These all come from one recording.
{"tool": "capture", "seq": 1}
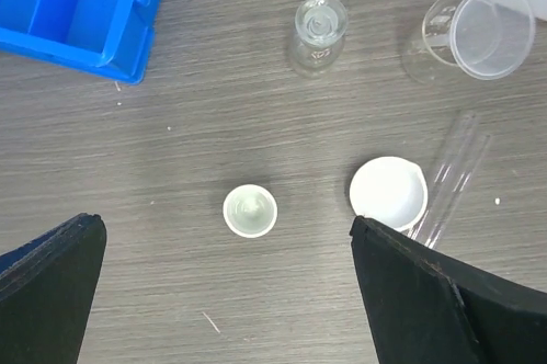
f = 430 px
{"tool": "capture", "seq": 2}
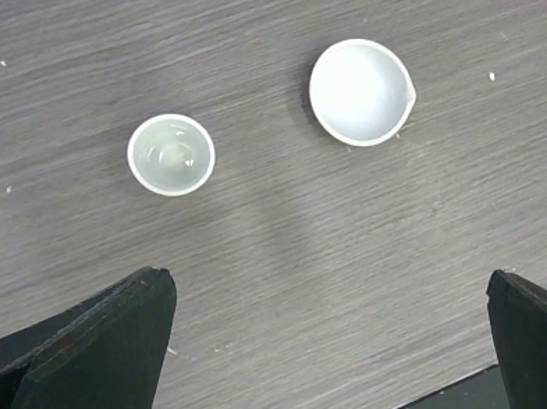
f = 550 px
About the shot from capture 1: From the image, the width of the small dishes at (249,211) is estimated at 5 cm.
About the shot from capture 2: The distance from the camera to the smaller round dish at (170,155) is 31 cm.
